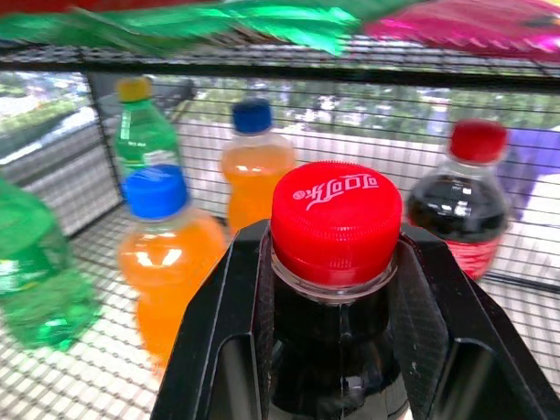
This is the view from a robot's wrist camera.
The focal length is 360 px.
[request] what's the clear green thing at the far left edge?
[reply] It's a green plastic bottle, partly cut off by the frame.
[request] Compute the depth of the red cap at <337, 222> in camera coordinates.
[reply] ~2.7in
[request] Compared with point <522, 293>, is point <199, 307> closer to the camera? Write 1 for yes and 0 for no.
[reply] 1
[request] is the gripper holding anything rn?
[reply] Yes, it has a bottle of dark liquid with a red cap between its fingers.
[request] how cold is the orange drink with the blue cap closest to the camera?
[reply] Can't tell its temperature from a photo.
[request] distance from camera to point <40, 239>?
[reply] ~9.5in
[request] So which is further, point <463, 198> or point <287, 413>?
[reply] Point <463, 198>
